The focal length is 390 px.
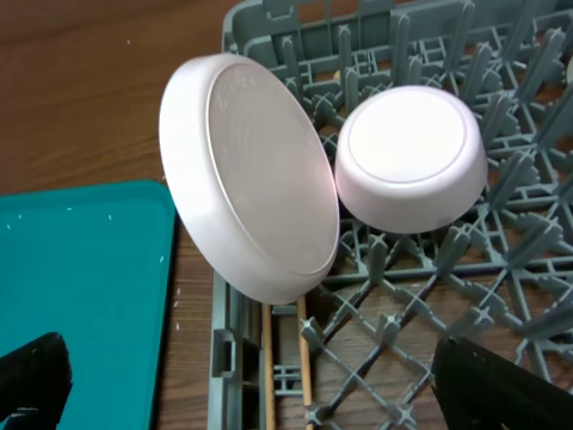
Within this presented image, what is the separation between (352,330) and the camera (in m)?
0.329

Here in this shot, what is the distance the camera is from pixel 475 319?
0.239 metres

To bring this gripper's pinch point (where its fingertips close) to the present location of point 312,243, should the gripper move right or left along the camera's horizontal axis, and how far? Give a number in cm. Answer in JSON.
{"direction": "right", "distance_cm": 2.6}

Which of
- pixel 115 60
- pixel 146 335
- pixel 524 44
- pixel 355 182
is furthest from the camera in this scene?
pixel 115 60

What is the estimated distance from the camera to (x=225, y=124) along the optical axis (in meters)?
0.226

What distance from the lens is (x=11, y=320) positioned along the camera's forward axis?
38.7cm

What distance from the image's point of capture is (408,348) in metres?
0.318

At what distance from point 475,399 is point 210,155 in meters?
0.163

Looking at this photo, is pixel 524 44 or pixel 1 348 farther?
pixel 524 44

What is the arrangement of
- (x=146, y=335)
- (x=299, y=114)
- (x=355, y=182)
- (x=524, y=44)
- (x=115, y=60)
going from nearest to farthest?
(x=355, y=182) → (x=299, y=114) → (x=146, y=335) → (x=524, y=44) → (x=115, y=60)

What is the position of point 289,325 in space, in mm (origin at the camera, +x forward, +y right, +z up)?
(336, 2, -95)

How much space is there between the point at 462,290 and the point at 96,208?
38.5 centimetres

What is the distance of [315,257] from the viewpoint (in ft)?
0.887

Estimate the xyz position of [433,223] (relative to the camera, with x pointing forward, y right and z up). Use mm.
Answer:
(296, 108, -7)

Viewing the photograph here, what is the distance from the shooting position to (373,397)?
30.6 cm

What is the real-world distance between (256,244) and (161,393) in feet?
0.677

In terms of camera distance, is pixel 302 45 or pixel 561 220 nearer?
pixel 561 220

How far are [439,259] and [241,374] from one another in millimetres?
171

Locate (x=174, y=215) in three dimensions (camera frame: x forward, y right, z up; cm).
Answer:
(39.8, -11.7, -0.1)

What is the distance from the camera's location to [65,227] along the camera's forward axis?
1.407 ft

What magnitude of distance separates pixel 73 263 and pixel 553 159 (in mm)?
479

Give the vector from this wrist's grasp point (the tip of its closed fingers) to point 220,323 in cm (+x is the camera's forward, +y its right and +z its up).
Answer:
(15.6, -3.5, -3.6)

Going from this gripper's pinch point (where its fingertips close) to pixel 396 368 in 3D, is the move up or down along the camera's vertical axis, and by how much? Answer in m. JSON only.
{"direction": "down", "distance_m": 0.086}

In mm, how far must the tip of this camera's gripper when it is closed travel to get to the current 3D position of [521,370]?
56

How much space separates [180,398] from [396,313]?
0.199m

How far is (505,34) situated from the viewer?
0.420 metres

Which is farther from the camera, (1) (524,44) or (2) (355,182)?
(1) (524,44)
